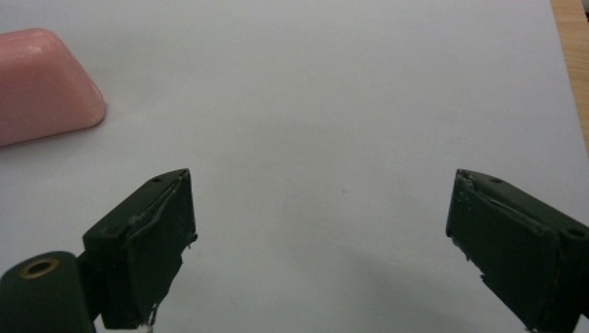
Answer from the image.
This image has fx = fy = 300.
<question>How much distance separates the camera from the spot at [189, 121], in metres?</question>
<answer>I'd say 0.181 m.</answer>
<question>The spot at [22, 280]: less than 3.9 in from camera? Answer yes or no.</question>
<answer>Yes</answer>
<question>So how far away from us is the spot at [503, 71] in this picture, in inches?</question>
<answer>The camera is 8.0 in from the spot at [503, 71].</answer>
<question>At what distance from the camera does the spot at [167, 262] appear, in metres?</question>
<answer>Depth: 0.075 m.</answer>
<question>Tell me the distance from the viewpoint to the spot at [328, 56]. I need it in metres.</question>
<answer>I'd say 0.214 m.</answer>
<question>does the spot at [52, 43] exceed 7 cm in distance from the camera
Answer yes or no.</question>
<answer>Yes</answer>
